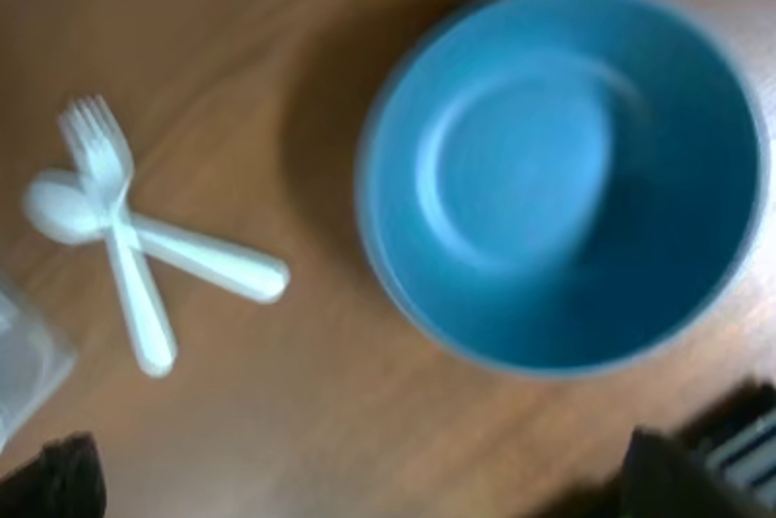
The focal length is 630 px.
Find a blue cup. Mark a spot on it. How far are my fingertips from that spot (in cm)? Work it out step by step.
Where the fingertips would meet: at (346, 469), depth: about 9.5 cm
Blue cup: at (561, 156), depth: about 32.6 cm
Forward = object depth - fingertip depth = 32.6 - 9.5 = 23.1 cm
Right of the fingertips: about 11.1 cm
Down from the fingertips: about -7.7 cm
Straight-line distance = sqrt(forward^2 + right^2 + down^2) = sqrt(23.1^2 + 11.1^2 + (-7.7)^2) = 26.8 cm
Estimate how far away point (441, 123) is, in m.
0.325
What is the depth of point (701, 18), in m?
0.305
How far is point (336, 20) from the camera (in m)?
0.324
